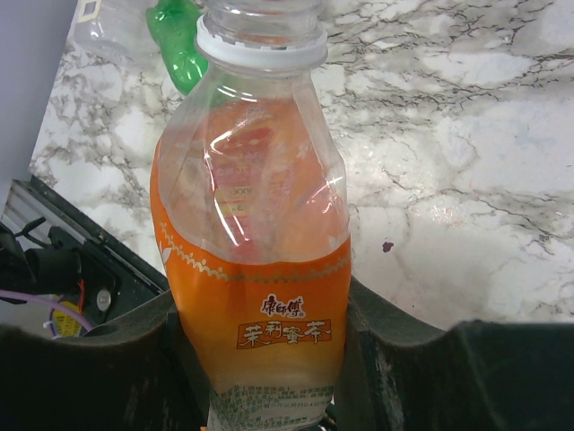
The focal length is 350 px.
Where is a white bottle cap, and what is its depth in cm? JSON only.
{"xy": [308, 56], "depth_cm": 9.4}
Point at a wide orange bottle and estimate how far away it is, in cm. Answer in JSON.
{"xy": [249, 211], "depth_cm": 9.1}
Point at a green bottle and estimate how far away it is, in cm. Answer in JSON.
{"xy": [172, 21], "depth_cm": 36.8}
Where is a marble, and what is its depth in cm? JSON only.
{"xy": [447, 94], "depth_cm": 27.1}
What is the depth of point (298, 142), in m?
0.101
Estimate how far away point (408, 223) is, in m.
0.277
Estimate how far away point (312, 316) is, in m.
0.094
